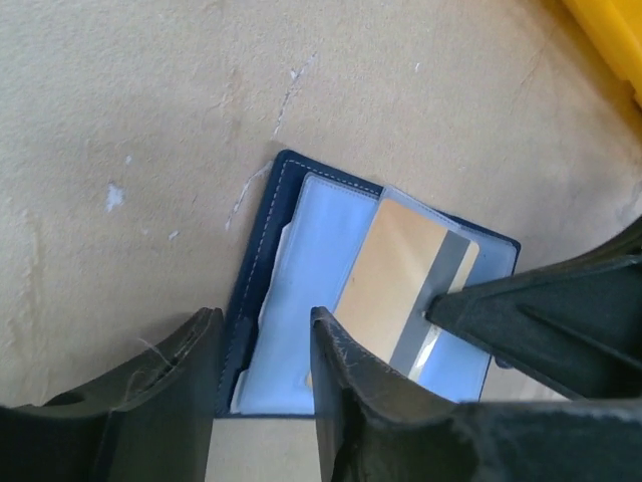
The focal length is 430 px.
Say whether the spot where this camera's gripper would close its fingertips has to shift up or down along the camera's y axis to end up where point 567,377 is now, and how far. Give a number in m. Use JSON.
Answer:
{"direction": "down", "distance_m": 0.029}

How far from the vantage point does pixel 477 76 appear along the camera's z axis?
216mm

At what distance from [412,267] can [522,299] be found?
47mm

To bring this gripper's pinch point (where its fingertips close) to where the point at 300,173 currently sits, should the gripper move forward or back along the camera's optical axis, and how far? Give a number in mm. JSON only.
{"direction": "forward", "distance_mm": 19}

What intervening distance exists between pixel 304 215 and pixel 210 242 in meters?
0.038

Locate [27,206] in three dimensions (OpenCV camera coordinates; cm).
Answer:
(-8.6, -1.0, 11.9)

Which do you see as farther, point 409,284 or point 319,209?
point 409,284

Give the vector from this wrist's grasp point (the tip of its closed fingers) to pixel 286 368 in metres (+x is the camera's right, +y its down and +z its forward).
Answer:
(0.005, 0.026, 0.029)

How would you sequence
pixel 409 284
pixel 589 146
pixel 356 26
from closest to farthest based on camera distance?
pixel 356 26
pixel 409 284
pixel 589 146

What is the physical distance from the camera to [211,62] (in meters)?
0.143

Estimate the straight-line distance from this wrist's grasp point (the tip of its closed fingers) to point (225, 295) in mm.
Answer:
21

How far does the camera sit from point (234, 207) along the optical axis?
0.155 m

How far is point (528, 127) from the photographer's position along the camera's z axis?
244 millimetres

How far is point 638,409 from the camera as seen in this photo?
0.035 m

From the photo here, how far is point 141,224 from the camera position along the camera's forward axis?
0.451 ft

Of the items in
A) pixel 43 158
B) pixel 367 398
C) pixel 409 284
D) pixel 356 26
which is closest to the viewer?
pixel 367 398

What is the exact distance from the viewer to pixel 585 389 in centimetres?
18.0

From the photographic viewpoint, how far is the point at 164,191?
0.140 meters

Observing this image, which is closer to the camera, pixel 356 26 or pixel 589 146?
pixel 356 26

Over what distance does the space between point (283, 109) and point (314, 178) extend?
0.028m

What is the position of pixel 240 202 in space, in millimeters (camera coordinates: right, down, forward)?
(-30, -14, 156)

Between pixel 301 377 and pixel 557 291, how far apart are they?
11.2cm

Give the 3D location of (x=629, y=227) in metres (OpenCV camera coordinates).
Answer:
(0.139, -0.006, 0.205)

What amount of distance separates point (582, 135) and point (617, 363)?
154mm

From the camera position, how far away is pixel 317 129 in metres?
0.170

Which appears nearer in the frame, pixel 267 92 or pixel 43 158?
pixel 43 158

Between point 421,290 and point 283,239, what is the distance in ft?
0.256
